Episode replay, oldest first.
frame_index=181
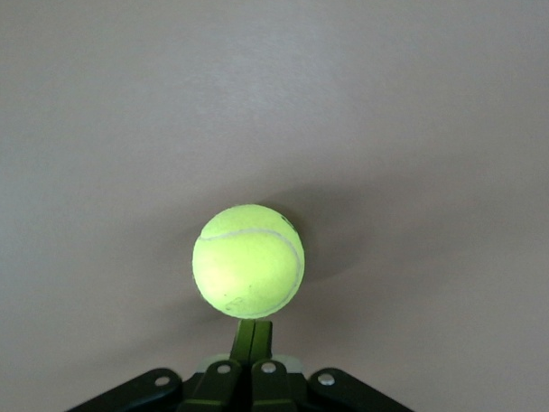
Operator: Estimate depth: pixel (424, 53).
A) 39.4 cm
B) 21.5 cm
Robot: B
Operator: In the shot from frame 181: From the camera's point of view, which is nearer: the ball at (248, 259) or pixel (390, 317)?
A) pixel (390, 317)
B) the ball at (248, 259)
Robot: B
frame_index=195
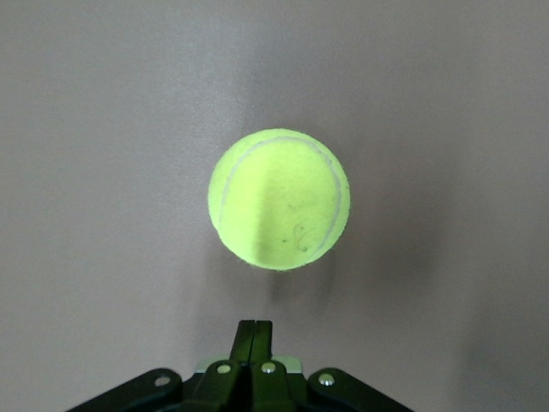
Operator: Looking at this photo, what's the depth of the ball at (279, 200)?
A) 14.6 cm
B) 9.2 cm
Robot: A
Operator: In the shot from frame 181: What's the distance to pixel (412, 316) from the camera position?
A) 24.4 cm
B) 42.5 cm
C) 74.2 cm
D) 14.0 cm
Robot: A
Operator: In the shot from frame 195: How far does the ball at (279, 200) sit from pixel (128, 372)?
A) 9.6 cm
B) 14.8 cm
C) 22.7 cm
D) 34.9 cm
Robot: B
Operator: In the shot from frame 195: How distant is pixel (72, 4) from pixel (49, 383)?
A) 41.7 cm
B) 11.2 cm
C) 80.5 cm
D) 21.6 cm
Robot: D
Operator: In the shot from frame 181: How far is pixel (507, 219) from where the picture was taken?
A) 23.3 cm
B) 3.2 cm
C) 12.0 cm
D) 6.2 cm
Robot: A
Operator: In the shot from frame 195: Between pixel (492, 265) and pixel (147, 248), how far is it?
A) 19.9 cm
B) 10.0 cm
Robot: A
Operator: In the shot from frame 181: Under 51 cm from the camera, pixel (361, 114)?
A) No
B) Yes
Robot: B
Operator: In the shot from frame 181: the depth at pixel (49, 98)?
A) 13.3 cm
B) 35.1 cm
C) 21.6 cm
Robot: C
